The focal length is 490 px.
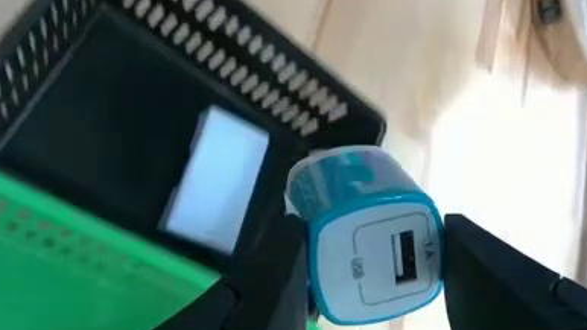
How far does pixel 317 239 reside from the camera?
0.10 m

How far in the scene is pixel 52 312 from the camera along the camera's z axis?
21.2 centimetres

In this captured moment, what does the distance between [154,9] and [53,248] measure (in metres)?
0.11

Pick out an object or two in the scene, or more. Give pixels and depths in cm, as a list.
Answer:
- teal block [368, 251]: 9.9 cm

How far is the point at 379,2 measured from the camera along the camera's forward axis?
0.34 metres

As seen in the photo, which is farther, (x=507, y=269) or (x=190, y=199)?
(x=190, y=199)

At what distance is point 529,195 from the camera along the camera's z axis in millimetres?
411

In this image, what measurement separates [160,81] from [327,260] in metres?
0.18

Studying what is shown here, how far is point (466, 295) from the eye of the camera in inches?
3.37

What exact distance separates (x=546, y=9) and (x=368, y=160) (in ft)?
1.41

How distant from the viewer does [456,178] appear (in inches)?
14.23

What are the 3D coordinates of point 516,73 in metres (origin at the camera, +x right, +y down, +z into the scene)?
(0.200, -0.082, 0.426)

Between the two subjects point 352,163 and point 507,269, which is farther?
point 352,163

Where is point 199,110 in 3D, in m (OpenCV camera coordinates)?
(-0.047, -0.028, 0.257)

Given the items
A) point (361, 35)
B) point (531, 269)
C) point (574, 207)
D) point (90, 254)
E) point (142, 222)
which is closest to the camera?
point (531, 269)

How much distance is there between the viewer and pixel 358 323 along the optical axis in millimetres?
103

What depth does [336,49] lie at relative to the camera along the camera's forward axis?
1.038 feet

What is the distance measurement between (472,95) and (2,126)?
319 millimetres
